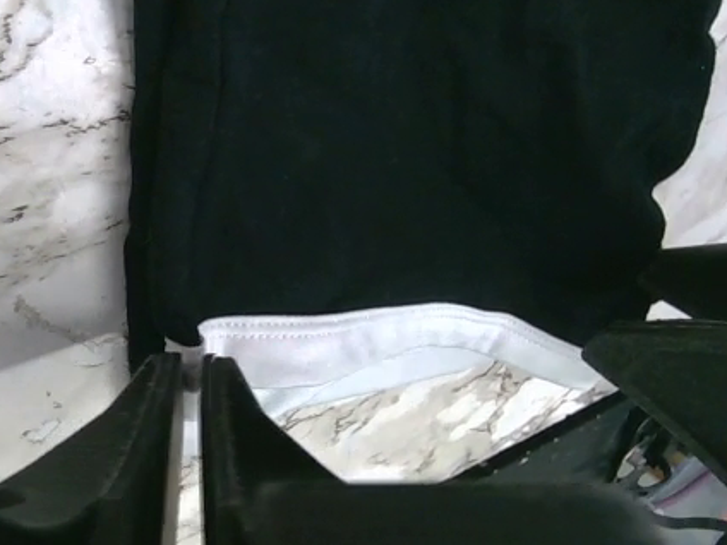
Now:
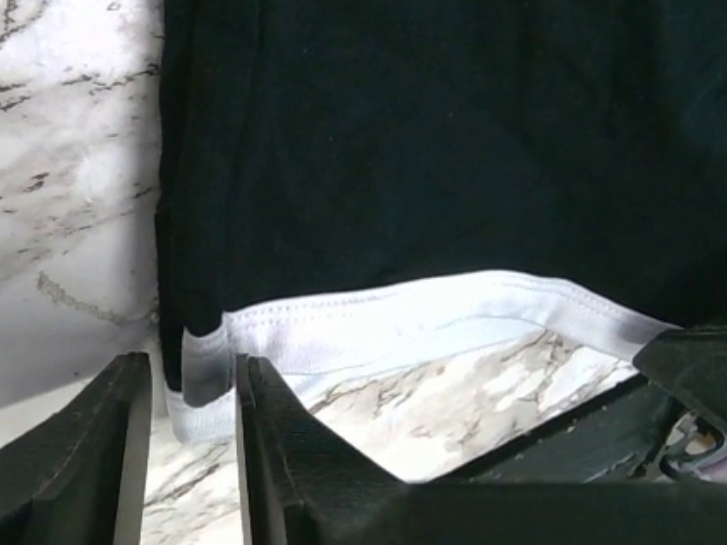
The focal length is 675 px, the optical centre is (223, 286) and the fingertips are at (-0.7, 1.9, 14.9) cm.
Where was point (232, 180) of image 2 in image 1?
[194, 215]
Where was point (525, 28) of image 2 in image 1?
[457, 85]
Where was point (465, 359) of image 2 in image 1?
[418, 388]
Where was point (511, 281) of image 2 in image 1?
[457, 314]
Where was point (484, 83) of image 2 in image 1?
[423, 132]
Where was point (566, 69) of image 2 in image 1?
[498, 124]
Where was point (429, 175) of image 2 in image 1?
[375, 214]
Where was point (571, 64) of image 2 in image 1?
[503, 119]
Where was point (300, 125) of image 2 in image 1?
[256, 167]
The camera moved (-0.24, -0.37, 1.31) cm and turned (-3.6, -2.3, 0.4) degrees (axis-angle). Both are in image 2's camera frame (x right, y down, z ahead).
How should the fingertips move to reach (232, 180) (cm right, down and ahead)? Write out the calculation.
In image 1: (194, 215)
Lens distortion: small
Corrected for the turn = (194, 215) rotated by (3.6, 2.3, -0.4) degrees = (220, 172)
Disparity in x = 220 - 232 = -12 px
Pixels from centre = 220 - 223 = -3 px
Depth = (focal length · move right - pixels from centre · move ahead) / disparity = (675 · (-0.24) - (-3) · 1.31) / (-12) = (-162 - (-3.93)) / (-12) = -158.07 / (-12) = 13.2 cm
Right of the camera = (x - centre x) · depth / focal length = (232 - 223) · 13.2 / 675 = 0.2 cm
Down from the camera = (y - centre y) · depth / focal length = (180 - 286) · 13.2 / 675 = -2.1 cm
From the fingertips = (right, down, depth) - fingertips = (0.2, -2.1, 13.2) - (-0.7, 1.9, 14.9) = (0.9, -4.0, -1.7) cm
Would closing now pinch that exact spot? no
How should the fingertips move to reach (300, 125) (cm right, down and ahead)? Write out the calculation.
In image 1: (256, 167)
Lens distortion: small
Corrected for the turn = (256, 167) rotated by (3.6, 2.3, -0.4) degrees = (283, 122)
Disparity in x = 283 - 300 = -17 px
Pixels from centre = 283 - 223 = 60 px
Depth = (focal length · move right - pixels from centre · move ahead) / disparity = (675 · (-0.24) - 60 · 1.31) / (-17) = (-162 - 78.6) / (-17) = -240.6 / (-17) = 14.2 cm
Right of the camera = (x - centre x) · depth / focal length = (300 - 223) · 14.2 / 675 = 1.6 cm
Down from the camera = (y - centre y) · depth / focal length = (125 - 286) · 14.2 / 675 = -3.4 cm
From the fingertips = (right, down, depth) - fingertips = (1.6, -3.4, 14.2) - (-0.7, 1.9, 14.9) = (2.3, -5.3, -0.7) cm
Would closing now pinch that exact spot? no
